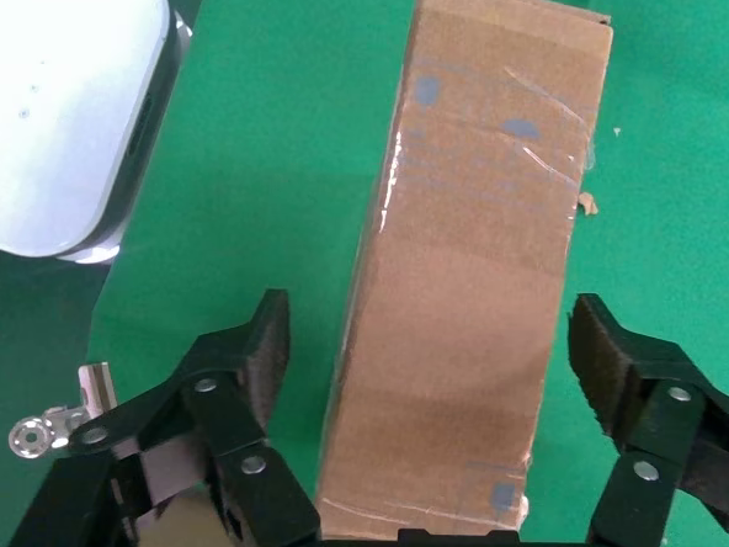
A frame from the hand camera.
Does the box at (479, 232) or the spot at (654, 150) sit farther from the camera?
The spot at (654, 150)
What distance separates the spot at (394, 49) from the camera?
Around 39.1 centimetres
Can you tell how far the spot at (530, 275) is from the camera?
Around 14.4 centimetres
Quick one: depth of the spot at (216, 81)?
Around 39.7 centimetres
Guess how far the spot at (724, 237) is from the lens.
Around 37.2 centimetres
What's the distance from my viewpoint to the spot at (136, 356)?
Around 39.2 centimetres
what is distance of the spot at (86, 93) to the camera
Around 40.0 centimetres
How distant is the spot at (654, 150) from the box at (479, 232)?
Around 30.5 centimetres
